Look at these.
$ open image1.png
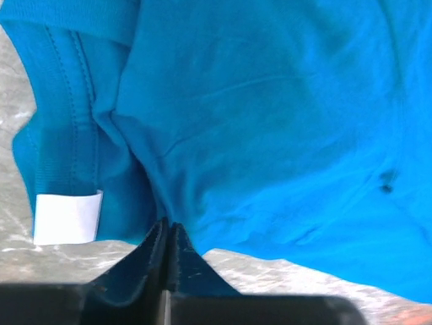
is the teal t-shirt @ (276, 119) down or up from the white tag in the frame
up

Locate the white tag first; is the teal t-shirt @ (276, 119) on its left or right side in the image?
right

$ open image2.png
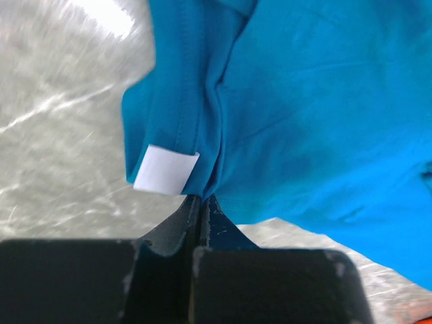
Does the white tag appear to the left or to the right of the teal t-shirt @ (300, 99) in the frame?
left

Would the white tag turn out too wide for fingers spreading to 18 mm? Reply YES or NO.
YES

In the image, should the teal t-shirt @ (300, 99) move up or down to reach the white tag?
down

